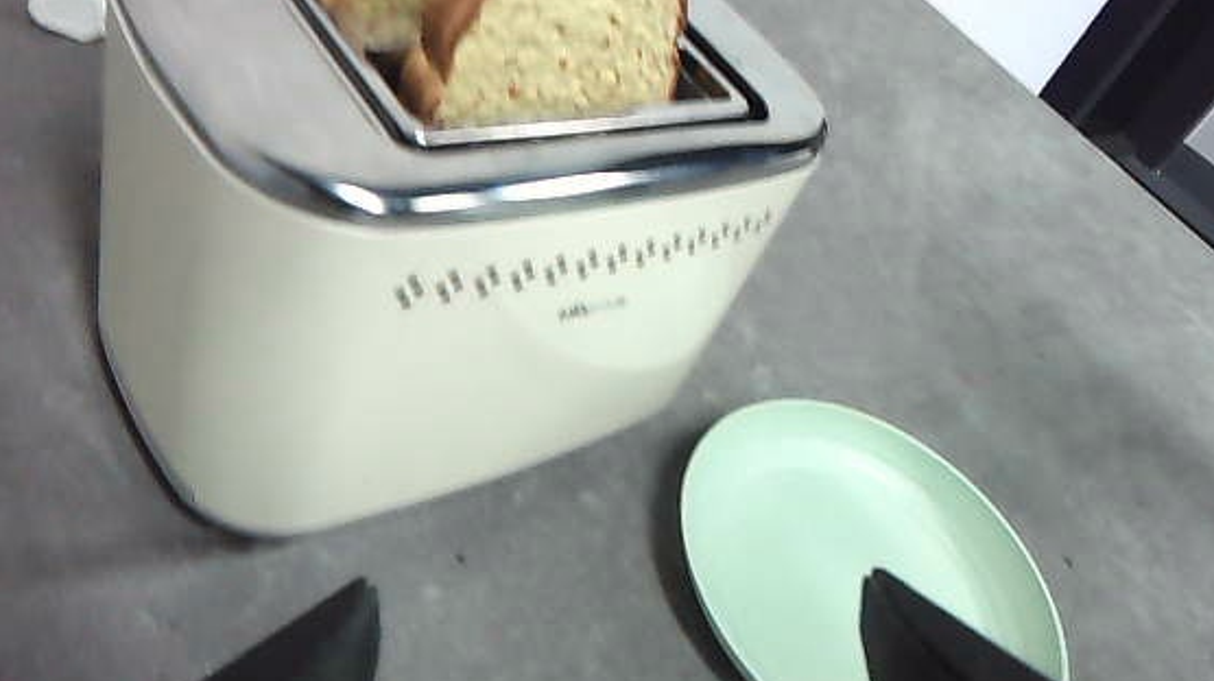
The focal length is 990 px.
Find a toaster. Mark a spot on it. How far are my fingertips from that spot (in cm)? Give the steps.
Where the fingertips would meet: at (631, 601), depth ≈ 12.3 cm
Toaster: at (413, 297), depth ≈ 29.9 cm
Forward = object depth − fingertip depth = 29.9 − 12.3 = 17.6 cm
Right of the fingertips ≈ -6.4 cm
Down from the fingertips ≈ -4.9 cm
Straight-line distance = √(forward² + right² + down²) = √(17.6² + (-6.4)² + (-4.9)²) = 19.4 cm
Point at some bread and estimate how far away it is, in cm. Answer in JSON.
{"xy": [557, 36], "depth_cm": 32.7}
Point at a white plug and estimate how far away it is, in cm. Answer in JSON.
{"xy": [68, 3], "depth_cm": 54.3}
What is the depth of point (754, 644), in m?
0.436
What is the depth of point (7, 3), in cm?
55.1
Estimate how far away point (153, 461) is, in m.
0.396
